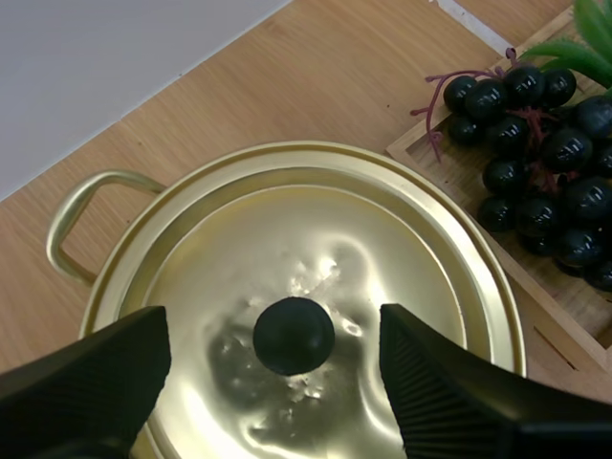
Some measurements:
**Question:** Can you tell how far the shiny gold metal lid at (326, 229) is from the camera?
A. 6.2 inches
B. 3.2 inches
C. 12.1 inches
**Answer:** A

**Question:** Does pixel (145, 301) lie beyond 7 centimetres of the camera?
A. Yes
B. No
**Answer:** A

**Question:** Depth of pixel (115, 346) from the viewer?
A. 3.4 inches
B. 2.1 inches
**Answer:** A

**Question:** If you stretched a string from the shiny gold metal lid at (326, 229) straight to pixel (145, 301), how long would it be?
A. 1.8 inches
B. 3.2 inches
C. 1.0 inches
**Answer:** B

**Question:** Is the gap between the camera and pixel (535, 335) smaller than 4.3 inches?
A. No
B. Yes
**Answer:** A

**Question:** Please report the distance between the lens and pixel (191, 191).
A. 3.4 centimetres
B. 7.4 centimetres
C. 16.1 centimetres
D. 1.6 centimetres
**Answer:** C

